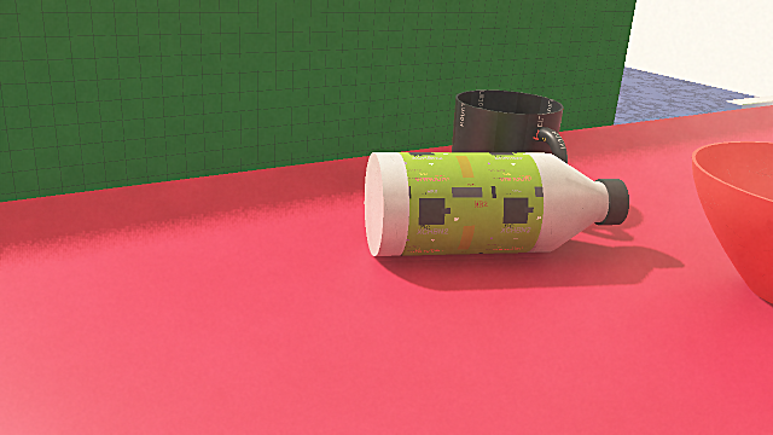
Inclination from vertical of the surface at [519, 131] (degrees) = 1
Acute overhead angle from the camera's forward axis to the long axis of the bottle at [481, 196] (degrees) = 78
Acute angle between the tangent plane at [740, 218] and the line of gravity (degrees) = 25
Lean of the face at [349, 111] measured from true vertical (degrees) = 0
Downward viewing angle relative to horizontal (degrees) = 22
